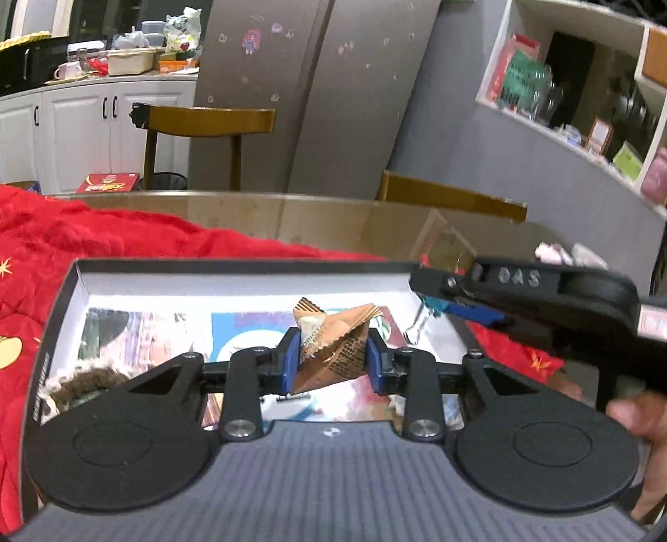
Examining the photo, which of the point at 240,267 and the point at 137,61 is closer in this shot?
the point at 240,267

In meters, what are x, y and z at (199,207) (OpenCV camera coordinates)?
(-0.179, -0.085, 0.387)

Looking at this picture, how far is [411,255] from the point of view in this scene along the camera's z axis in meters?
0.422

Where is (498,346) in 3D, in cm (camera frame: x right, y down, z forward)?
(17.9, 8.3, 29.9)

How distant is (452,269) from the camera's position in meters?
0.422

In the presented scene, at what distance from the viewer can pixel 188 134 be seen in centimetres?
81.4

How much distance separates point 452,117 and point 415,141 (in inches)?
9.82

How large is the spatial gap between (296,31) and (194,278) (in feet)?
3.772

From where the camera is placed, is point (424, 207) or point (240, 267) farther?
point (424, 207)

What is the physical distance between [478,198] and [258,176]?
92.2 centimetres

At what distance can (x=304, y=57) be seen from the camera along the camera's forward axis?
101.6 centimetres

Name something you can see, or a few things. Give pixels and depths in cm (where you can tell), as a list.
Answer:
- red quilted cloth [124,233]: 27.0 cm
- brown snack packet [333,346]: 13.5 cm
- teal binder clip [431,302]
- shallow black-rimmed box [233,267]: 24.7 cm
- glass table [291,212]

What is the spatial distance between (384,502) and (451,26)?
63.44 inches

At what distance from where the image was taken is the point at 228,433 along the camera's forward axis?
0.058 m

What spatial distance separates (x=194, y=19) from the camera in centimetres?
113.3

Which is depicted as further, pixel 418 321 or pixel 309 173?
pixel 309 173

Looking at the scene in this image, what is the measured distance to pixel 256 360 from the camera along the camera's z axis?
9.7 centimetres

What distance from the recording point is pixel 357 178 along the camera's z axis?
146.8 cm
